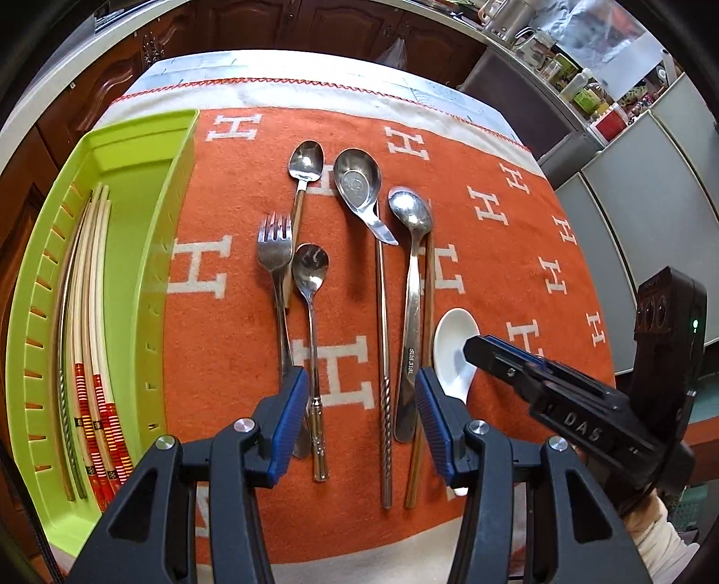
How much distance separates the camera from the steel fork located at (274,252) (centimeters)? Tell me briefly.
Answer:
The steel fork located at (274,252) sits 15 centimeters from the camera.
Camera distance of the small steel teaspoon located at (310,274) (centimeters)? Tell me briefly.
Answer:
The distance from the camera to the small steel teaspoon located at (310,274) is 17 centimeters.
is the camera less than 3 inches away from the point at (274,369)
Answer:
No
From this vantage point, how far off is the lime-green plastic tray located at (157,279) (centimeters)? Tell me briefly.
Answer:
The lime-green plastic tray located at (157,279) appears at a camera distance of 12 centimeters.
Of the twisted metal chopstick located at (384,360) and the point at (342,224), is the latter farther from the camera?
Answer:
Yes
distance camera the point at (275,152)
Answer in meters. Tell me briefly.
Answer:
The distance between the lens and the point at (275,152) is 0.20 meters.
